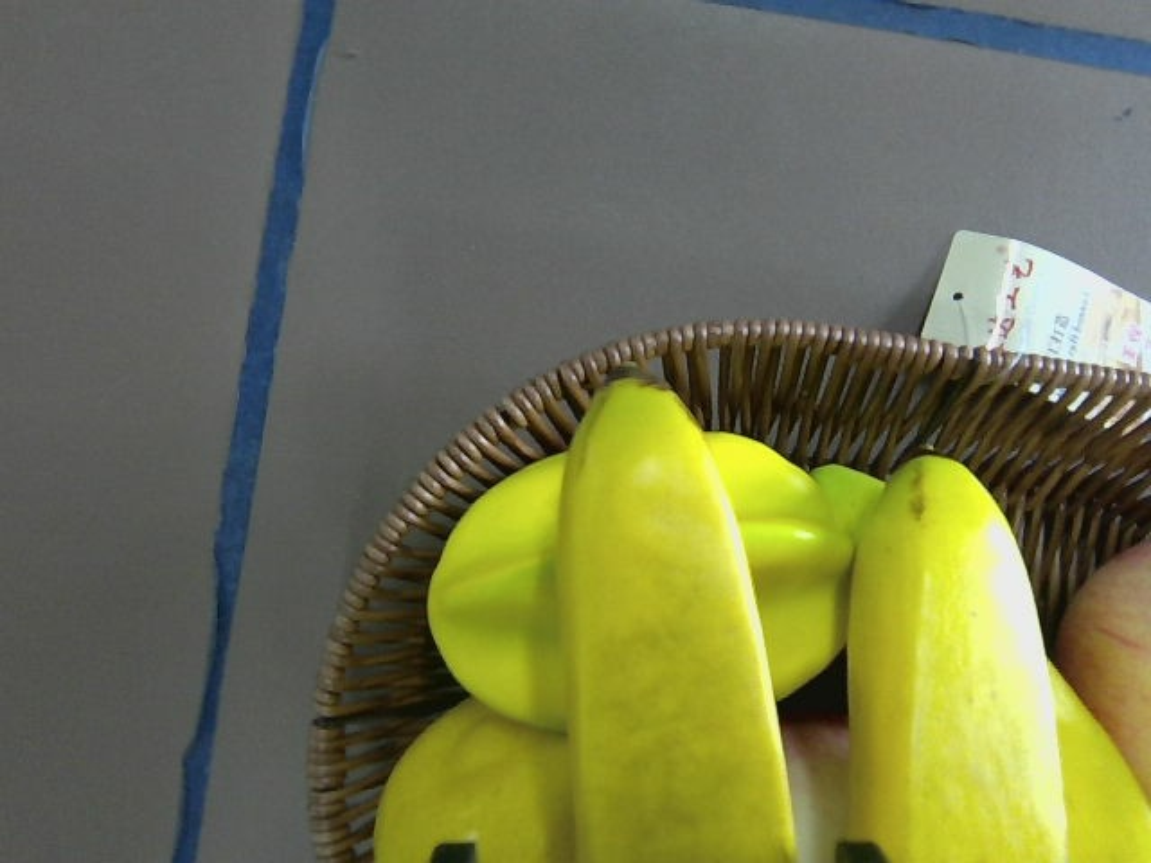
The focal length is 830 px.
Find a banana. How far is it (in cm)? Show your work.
Pixel: (673, 723)
Edges: (562, 629), (757, 615)
Apparent span = √((757 − 562)² + (629 − 615)²) = 196 px
Physical span ≈ 3.5 cm
Depth = focal length × physical span ÷ apparent span = 830 × 3.5 ÷ 196 = 14.8 cm
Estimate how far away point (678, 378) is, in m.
0.21
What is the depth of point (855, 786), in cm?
16.8
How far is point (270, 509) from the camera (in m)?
0.25
